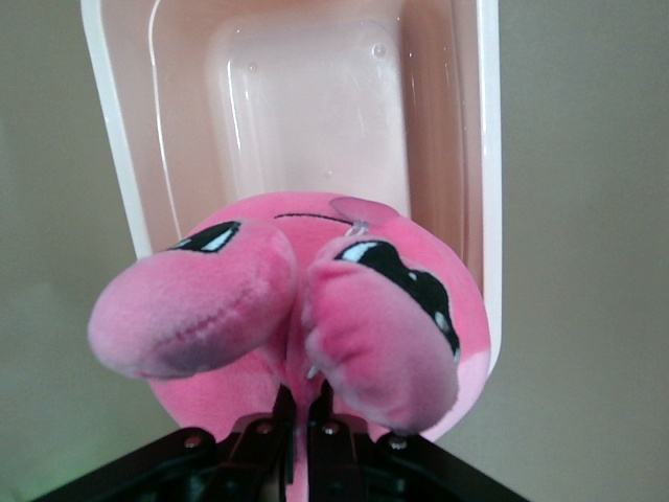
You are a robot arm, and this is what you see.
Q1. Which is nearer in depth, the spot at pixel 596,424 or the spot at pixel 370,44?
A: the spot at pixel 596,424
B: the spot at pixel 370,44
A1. B

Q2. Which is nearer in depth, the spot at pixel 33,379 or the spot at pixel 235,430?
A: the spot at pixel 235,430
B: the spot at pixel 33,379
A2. A

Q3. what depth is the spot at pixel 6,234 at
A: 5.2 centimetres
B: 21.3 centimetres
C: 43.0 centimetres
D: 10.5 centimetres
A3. C

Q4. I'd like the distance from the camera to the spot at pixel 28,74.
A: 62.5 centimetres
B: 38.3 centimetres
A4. B

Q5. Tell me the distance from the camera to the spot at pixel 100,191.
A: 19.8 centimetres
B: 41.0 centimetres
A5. B

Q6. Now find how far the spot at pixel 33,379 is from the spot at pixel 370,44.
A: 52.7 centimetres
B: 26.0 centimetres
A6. A

